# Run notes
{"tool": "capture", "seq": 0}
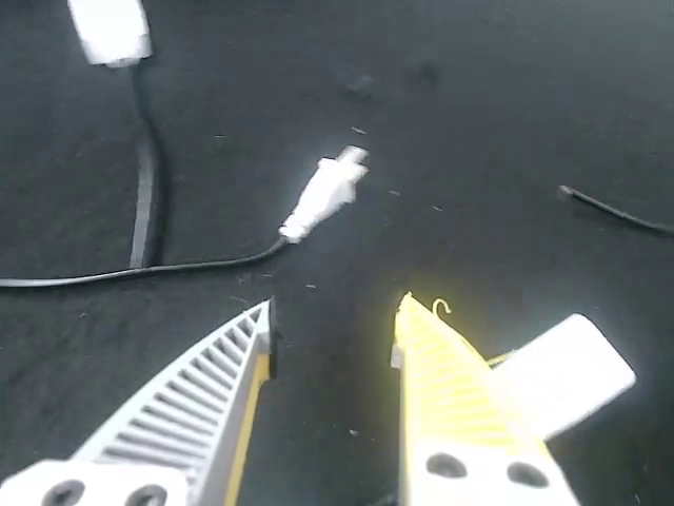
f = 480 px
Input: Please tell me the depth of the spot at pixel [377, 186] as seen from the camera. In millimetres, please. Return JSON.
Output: {"estimate_mm": 251}
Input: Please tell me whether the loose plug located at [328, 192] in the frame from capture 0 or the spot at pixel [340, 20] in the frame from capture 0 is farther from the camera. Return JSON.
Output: {"estimate": "spot at pixel [340, 20] in the frame from capture 0"}
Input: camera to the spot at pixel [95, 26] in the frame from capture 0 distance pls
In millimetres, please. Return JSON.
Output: {"estimate_mm": 263}
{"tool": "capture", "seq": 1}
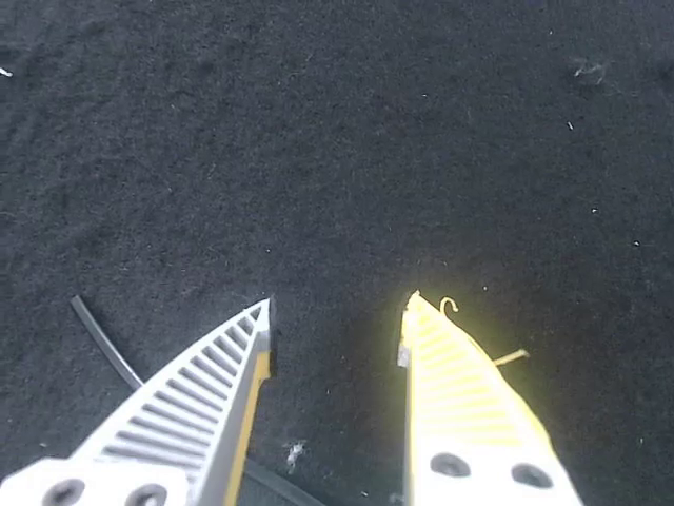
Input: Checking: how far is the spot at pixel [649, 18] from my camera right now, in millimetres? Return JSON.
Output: {"estimate_mm": 270}
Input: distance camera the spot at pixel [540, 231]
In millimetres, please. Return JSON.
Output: {"estimate_mm": 211}
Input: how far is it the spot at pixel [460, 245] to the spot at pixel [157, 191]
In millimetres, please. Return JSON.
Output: {"estimate_mm": 129}
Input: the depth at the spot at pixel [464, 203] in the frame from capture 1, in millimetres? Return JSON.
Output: {"estimate_mm": 212}
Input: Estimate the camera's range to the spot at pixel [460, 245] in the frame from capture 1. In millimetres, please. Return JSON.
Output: {"estimate_mm": 204}
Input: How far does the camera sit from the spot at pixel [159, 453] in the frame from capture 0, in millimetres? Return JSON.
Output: {"estimate_mm": 69}
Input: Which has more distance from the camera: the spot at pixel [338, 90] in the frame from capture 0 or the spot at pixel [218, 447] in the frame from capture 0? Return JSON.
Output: {"estimate": "spot at pixel [338, 90] in the frame from capture 0"}
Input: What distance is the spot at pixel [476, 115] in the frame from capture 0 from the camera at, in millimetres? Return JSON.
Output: {"estimate_mm": 293}
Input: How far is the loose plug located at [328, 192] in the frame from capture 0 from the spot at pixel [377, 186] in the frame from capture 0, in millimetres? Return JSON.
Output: {"estimate_mm": 40}
